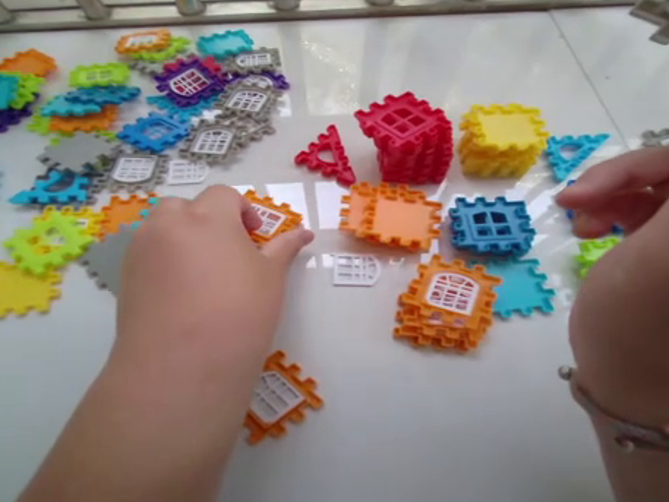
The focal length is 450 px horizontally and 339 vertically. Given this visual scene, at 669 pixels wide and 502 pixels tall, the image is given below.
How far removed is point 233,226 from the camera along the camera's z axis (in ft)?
0.752

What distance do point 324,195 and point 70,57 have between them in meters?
0.339

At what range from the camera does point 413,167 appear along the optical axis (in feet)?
1.057

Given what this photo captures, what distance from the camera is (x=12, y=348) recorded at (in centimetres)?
30.1

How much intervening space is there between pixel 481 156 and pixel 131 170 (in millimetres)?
277

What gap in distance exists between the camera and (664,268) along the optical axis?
12.7 cm

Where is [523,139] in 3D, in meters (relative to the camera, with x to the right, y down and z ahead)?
(0.136, -0.107, 0.320)

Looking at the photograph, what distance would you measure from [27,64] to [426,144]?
398 millimetres

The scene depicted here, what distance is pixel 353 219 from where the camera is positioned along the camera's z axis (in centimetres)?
31.7

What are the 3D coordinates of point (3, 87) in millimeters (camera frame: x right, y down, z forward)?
(-287, -188, 370)

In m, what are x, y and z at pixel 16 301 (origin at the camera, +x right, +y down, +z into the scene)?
(-0.218, 0.045, 0.312)

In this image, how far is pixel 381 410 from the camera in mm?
290

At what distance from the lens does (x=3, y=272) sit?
1.048ft

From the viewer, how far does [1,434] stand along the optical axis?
0.930ft

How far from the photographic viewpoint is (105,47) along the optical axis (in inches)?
17.32
